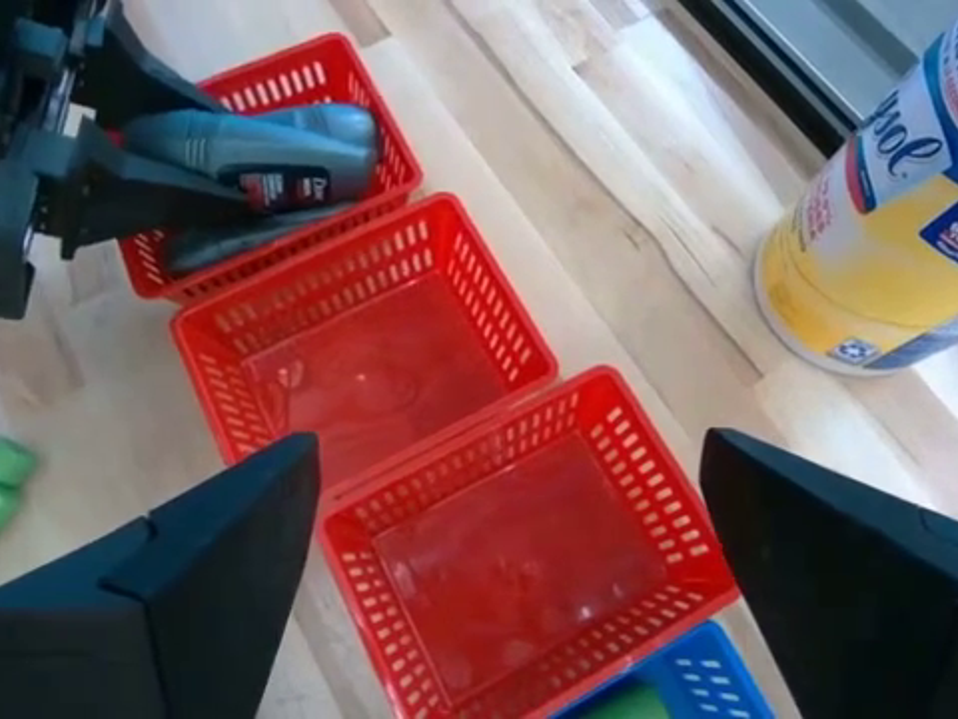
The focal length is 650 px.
Along the gripper's pointing direction, the red baskets at pixel [426, 380] lies ahead of the fingertips by twenty-three centimetres.
The lateral move that lines the hand up with the red baskets at pixel [426, 380] is three centimetres left.
